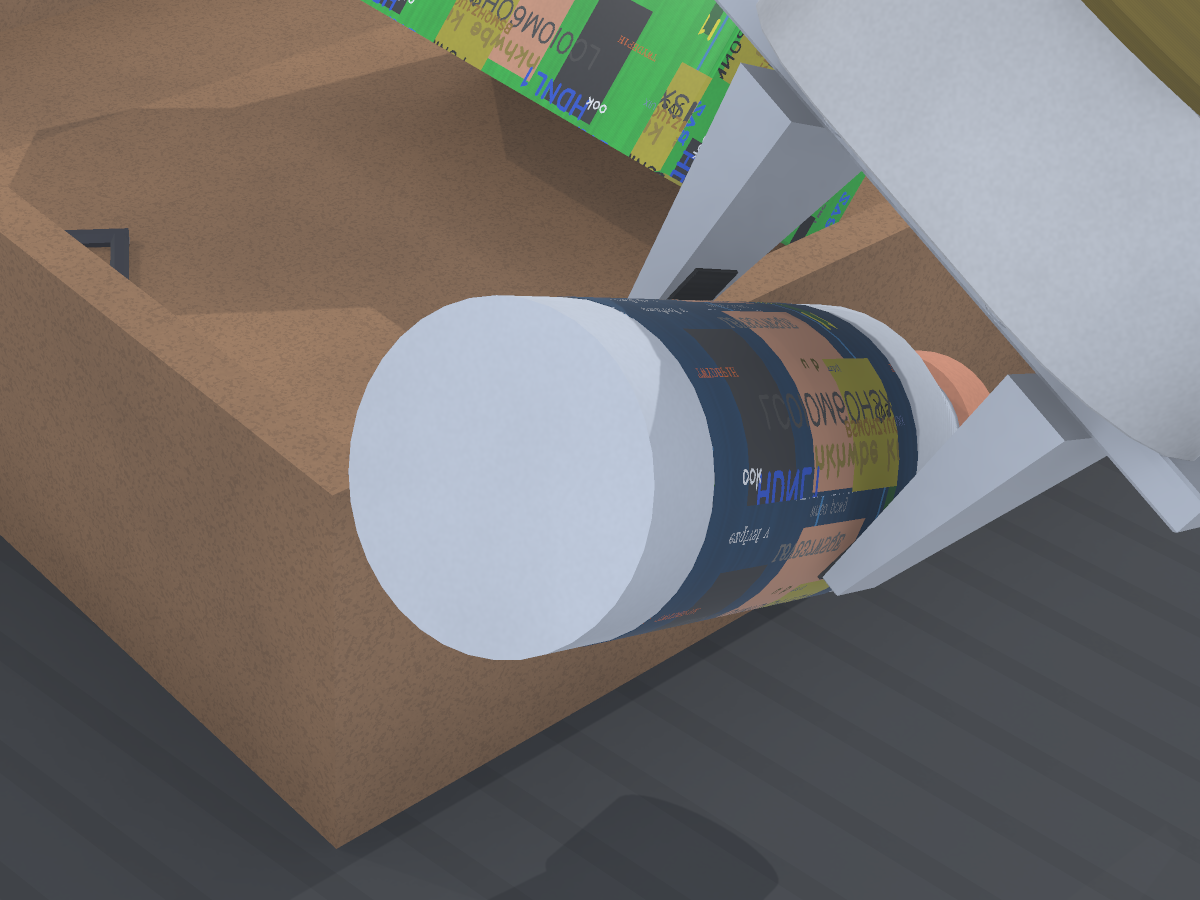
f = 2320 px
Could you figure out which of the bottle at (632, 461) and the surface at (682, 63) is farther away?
The surface at (682, 63).
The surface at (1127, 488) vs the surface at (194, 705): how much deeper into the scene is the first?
About 7.4cm.
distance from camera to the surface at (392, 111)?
About 59.5cm.
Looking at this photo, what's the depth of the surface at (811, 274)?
About 40.6cm.
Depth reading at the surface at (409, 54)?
About 62.1cm.
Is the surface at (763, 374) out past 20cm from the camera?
Yes.
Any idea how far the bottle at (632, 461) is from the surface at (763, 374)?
About 3.7cm.
